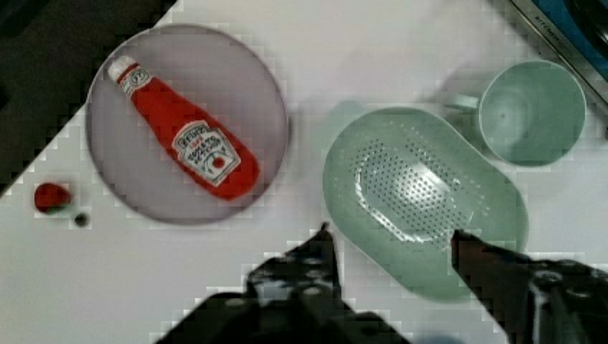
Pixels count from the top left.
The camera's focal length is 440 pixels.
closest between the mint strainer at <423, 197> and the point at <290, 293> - the point at <290, 293>
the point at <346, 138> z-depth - 21.1 in
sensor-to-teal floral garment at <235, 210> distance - not in the image
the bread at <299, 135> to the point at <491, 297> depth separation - not in frame
